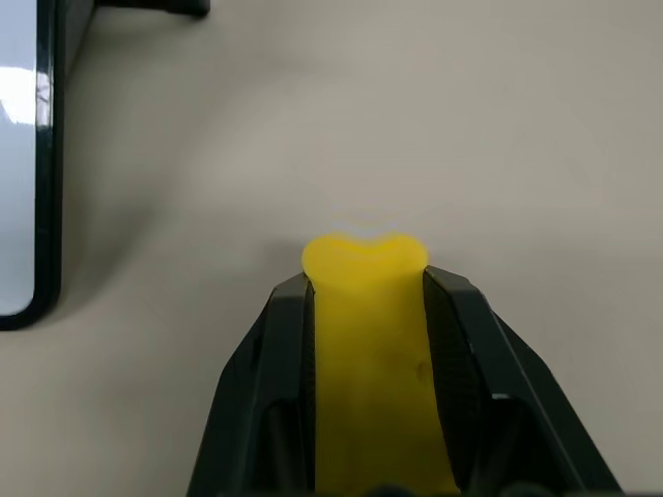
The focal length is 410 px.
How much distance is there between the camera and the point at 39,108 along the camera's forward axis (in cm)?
8.5

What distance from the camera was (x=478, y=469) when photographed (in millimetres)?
66

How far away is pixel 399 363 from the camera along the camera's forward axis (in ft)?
0.292

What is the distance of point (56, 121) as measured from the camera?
0.283 feet

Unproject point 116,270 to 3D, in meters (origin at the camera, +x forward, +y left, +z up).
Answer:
(0.106, 0.055, -0.006)

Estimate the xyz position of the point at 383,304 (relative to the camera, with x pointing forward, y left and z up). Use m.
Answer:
(0.093, -0.013, -0.013)

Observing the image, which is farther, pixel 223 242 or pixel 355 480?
pixel 223 242

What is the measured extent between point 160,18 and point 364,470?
5.52 inches

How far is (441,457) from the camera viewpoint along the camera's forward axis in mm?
84

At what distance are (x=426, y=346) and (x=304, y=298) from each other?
33mm

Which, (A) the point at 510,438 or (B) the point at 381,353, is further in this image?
(B) the point at 381,353

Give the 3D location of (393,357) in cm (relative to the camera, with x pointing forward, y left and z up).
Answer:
(8.9, -1.5, -2.4)

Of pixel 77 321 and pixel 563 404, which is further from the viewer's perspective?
pixel 77 321

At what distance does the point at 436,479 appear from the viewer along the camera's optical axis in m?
0.081

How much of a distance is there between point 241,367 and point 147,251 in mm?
57

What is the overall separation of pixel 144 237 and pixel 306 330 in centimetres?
6.1

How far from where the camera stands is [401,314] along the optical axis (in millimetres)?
92

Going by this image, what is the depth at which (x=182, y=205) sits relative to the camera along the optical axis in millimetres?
114

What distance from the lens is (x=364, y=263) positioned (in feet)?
0.313

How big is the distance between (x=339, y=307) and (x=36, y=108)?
0.077m

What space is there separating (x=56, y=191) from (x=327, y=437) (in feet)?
0.258
